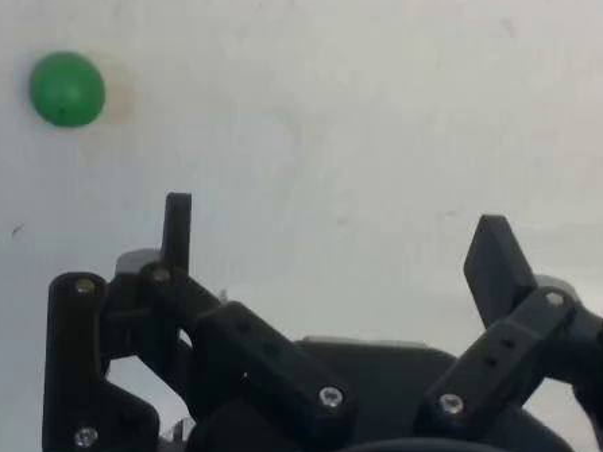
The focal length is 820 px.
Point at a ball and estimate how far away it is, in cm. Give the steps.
Location: (66, 88)
Edge pixels: (29, 89), (105, 89)
Span in the image = 105 - 29 = 76 px
Physical span ≈ 4.4 cm
Depth = focal length * physical span / span in the image = 820 * 4.4 / 76 = 47.5 cm
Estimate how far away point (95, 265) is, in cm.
59.7
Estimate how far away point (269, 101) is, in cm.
51.7
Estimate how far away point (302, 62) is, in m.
0.501
